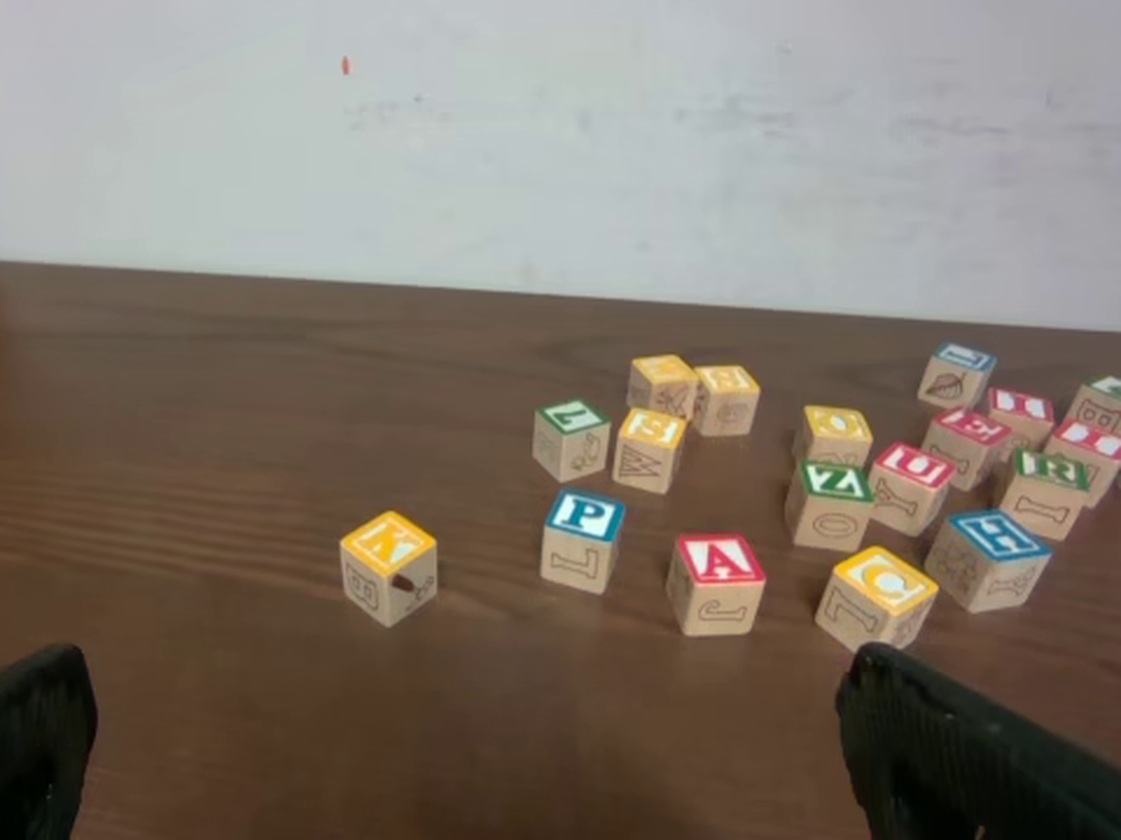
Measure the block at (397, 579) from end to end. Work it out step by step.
True size ≈ 4.0 cm
Endpoints: (366, 526), (415, 608)
Size in pixels = √((415 - 366)² + (608 - 526)²) = 96 px
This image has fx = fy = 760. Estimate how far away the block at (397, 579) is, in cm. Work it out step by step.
Depth = focal length × true size / size in pixels = 760 × 4.0 / 96 = 31.7 cm
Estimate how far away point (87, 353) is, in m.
0.53
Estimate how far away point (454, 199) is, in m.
0.59
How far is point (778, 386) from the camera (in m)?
0.49
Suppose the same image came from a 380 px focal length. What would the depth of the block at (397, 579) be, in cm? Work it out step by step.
Depth = focal length × true size / size in pixels = 380 × 4.0 / 96 = 15.8 cm
